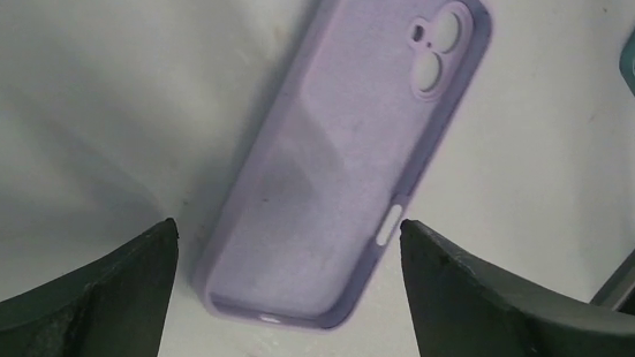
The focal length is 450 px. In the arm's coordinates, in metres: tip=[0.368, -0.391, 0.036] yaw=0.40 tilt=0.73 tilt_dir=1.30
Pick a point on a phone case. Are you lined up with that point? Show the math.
Phone case: pixel (353, 119)
Going straight down, the gripper lands at: (261, 210)
Error right in the picture ≈ 0.040 m
Error up in the picture ≈ 0.031 m
Picture right, in the arm's axes = (cos(yaw), sin(yaw)) = (cos(0.40), sin(0.40)) = (0.921, 0.389)
Picture up, in the arm's axes = (-sin(yaw), cos(yaw)) = (-0.389, 0.921)
Move = error right * picture right + error up * picture up = 0.040 * (0.921, 0.389) + 0.031 * (-0.389, 0.921) = (0.025, 0.044) m
Goal = tip + move = (0.368, -0.391) + (0.025, 0.044) = (0.393, -0.347) m
Length of the move = sqrt(0.025^2 + 0.044^2) = 0.051 m
Lined up (within 0.02 m)? 0.051 >= 0.02, so no
